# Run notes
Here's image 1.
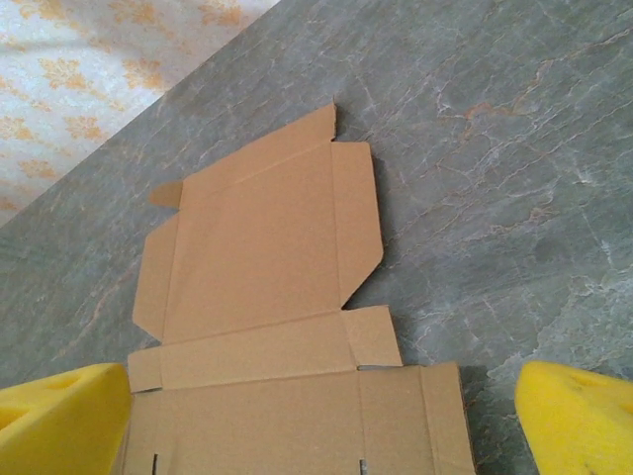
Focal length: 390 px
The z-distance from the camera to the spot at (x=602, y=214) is 20 cm.
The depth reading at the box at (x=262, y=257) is 32 cm.
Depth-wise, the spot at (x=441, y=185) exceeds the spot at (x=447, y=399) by 4 cm.
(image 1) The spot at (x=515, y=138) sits 23 cm from the camera.
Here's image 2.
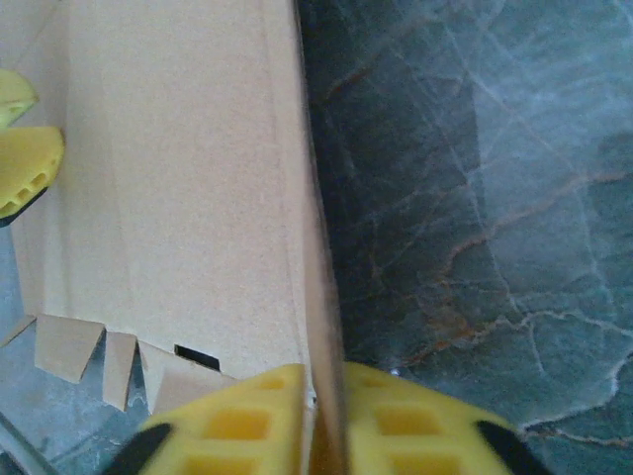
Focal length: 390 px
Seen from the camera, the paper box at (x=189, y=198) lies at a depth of 15 cm.
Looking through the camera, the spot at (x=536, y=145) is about 8 cm away.
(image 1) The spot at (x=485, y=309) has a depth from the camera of 21 cm.
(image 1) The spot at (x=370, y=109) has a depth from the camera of 31 cm.
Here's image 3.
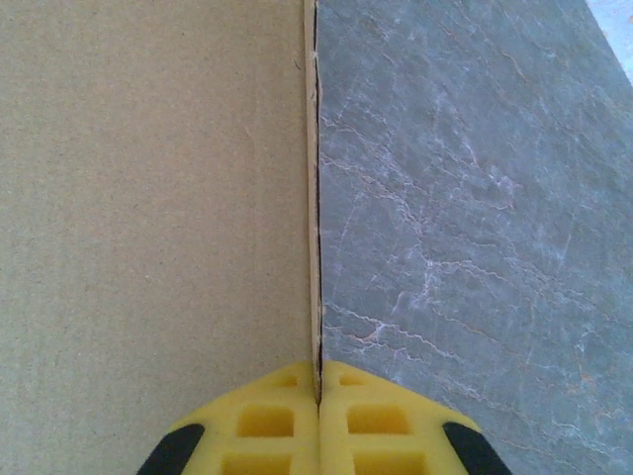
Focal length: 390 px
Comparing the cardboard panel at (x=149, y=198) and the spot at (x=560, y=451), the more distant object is the spot at (x=560, y=451).
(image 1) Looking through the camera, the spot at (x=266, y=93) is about 39 cm away.
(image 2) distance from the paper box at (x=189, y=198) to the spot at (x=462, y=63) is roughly 11 cm
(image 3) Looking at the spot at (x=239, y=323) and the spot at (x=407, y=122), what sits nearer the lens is the spot at (x=239, y=323).
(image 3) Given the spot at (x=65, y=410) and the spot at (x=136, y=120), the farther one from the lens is the spot at (x=136, y=120).
